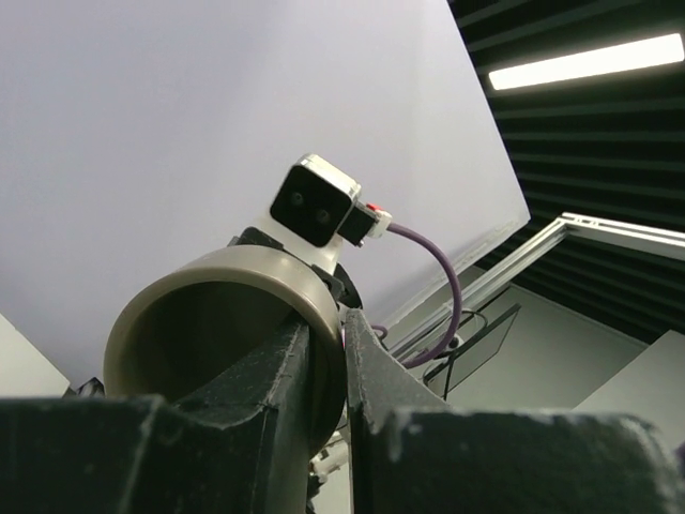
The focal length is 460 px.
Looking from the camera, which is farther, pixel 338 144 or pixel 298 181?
pixel 338 144

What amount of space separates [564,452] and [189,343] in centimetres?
15.1

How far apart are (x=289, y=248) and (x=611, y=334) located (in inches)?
161.93

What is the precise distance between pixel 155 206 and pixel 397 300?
1.654ft

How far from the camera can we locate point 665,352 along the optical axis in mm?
3200

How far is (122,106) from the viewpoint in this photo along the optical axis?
71.0 cm

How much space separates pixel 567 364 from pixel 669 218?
1.38 metres

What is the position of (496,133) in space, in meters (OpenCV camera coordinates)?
(0.310, -0.249, 0.931)

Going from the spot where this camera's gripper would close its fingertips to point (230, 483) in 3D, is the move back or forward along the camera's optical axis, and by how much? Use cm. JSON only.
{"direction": "back", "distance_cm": 9.9}

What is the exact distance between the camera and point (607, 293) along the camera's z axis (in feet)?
12.05

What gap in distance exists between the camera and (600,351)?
3590mm

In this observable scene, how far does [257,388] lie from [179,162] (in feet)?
2.42

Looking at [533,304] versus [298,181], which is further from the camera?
[533,304]

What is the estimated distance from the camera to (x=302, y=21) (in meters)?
0.77

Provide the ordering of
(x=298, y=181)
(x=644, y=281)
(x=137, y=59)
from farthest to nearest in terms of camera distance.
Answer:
(x=644, y=281) → (x=137, y=59) → (x=298, y=181)

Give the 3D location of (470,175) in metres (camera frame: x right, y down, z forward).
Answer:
(0.257, -0.164, 0.929)

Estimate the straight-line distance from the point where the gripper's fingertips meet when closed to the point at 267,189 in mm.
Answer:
680

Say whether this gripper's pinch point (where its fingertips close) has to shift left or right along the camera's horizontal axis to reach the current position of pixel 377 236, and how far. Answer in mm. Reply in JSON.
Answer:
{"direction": "right", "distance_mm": 26}

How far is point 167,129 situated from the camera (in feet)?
2.41

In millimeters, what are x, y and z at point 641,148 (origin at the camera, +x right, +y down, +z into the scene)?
(1741, -632, 2662)

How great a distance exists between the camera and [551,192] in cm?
349.5

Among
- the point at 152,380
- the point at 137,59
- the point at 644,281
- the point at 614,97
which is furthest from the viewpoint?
the point at 644,281

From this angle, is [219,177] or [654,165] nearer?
[219,177]

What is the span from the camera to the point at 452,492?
2.9cm

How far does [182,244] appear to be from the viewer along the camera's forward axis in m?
0.78

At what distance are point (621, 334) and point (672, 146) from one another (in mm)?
1726

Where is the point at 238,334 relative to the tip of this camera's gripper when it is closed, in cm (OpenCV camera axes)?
(-3.5, 1.0, 2.3)
